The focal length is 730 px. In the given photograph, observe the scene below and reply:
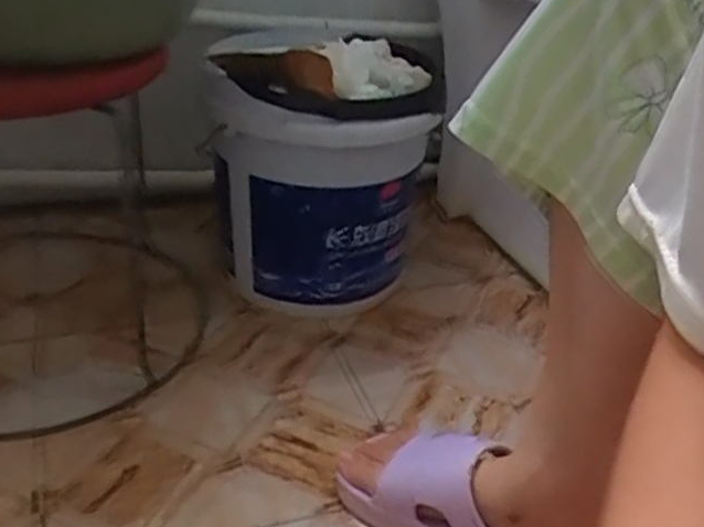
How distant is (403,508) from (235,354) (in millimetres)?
270

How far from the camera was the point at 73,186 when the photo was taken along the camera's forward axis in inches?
37.87

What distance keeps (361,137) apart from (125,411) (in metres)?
0.342

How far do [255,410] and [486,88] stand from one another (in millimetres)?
406

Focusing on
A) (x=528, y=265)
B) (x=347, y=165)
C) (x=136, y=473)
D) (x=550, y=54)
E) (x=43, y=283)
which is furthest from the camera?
(x=528, y=265)

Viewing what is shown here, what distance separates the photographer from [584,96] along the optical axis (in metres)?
0.398

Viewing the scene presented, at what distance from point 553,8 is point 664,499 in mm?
252

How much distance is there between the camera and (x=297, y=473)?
636 mm

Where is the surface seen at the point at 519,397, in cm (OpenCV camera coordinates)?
(16.9, 13.6, 73.8)

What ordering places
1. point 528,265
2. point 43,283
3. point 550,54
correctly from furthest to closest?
point 528,265
point 43,283
point 550,54

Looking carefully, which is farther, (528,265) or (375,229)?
(528,265)

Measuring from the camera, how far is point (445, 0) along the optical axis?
0.924 m

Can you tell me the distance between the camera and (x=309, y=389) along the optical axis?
729 millimetres

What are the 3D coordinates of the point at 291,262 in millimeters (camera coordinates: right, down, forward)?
(-64, -1, 774)

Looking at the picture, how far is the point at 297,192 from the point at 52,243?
369 mm

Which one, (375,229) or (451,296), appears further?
(451,296)

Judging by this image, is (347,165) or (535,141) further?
(347,165)

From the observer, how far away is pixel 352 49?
2.418ft

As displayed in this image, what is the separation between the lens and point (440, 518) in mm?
564

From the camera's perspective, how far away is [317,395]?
0.723m

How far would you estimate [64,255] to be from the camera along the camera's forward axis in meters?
0.888

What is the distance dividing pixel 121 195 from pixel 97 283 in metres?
0.166

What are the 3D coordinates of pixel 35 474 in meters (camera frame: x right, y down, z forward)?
(-0.263, 0.176, 0.607)
